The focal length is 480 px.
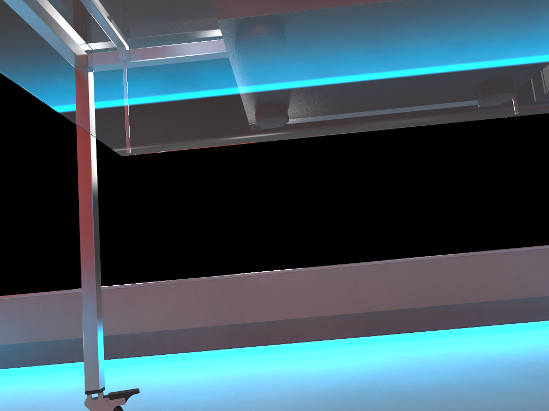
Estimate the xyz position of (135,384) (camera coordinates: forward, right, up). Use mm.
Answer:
(1189, -348, -449)

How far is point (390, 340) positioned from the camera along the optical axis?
1.51 m

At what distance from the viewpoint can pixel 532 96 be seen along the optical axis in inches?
29.1

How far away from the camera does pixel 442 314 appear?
165 centimetres

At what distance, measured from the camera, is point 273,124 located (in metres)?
0.76

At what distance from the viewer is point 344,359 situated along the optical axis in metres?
1.26

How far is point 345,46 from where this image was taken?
0.52 metres

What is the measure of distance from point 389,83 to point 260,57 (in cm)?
20

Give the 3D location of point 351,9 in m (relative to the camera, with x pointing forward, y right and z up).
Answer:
(0.45, 0.07, 0.18)

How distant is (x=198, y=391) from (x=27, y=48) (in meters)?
0.82

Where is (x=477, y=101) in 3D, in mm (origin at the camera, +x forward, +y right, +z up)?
(744, 318, 162)

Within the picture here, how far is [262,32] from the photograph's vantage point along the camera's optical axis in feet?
1.55

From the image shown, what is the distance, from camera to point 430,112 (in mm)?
775

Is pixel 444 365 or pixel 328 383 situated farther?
pixel 444 365

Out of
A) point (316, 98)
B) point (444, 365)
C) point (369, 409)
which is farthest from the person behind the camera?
point (444, 365)

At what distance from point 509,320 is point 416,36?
1429mm

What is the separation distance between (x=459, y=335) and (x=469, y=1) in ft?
4.15

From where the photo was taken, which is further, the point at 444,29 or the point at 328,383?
the point at 328,383

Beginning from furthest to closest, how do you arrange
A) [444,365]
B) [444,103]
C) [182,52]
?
[444,365], [444,103], [182,52]

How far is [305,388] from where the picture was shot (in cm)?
99

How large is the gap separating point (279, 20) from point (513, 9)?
235 mm

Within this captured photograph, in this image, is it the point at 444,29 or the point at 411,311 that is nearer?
the point at 444,29

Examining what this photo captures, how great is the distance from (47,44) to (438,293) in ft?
4.31
